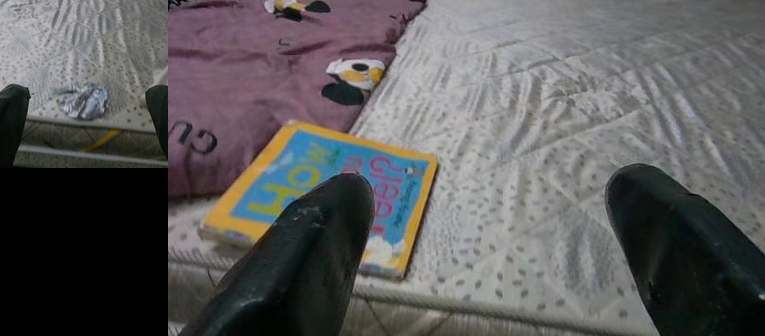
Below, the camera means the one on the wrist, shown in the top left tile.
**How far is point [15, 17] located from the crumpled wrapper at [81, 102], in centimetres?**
Straight line: 37.5 centimetres.

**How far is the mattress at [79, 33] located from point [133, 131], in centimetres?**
Straight line: 30.6 centimetres.

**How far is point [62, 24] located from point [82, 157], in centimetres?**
Straight line: 37.2 centimetres.

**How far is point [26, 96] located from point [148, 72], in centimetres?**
Straight line: 38.2 centimetres.

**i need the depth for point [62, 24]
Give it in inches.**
Somewhere near 20.9 inches.

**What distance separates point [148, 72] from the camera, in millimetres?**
It's 430 millimetres away.

